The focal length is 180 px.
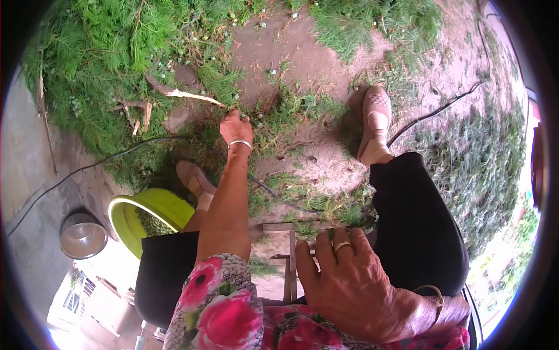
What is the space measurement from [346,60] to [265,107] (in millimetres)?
263

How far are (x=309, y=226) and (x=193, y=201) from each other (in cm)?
43.9

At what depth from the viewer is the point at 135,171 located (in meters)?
0.583

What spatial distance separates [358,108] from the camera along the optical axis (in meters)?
0.446

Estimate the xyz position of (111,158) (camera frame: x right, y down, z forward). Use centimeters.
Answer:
(-67.0, -4.1, 52.2)

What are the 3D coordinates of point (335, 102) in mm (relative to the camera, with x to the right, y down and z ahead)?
(174, -177, 444)

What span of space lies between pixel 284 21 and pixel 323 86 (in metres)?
0.210

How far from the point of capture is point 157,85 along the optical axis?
1.164 ft

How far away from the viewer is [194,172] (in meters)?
0.530

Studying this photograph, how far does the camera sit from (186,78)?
437 millimetres

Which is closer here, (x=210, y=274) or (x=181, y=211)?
(x=210, y=274)

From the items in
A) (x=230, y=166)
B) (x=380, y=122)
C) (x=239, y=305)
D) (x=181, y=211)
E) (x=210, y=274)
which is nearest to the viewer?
(x=239, y=305)

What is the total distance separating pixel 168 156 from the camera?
0.559m

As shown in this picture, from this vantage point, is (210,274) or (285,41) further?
(285,41)

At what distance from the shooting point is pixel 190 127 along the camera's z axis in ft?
1.688

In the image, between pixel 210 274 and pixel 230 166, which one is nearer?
pixel 210 274

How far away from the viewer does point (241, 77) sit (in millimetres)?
434

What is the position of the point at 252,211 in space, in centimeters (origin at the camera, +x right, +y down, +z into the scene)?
(-6.7, 15.3, 61.5)

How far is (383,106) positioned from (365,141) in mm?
110

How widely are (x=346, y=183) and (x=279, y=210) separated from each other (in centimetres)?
24.3

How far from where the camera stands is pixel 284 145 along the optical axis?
0.509 meters

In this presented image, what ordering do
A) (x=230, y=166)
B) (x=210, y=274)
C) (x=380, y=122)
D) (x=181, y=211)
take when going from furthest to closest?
(x=181, y=211), (x=380, y=122), (x=230, y=166), (x=210, y=274)

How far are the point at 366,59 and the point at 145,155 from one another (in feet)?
2.615
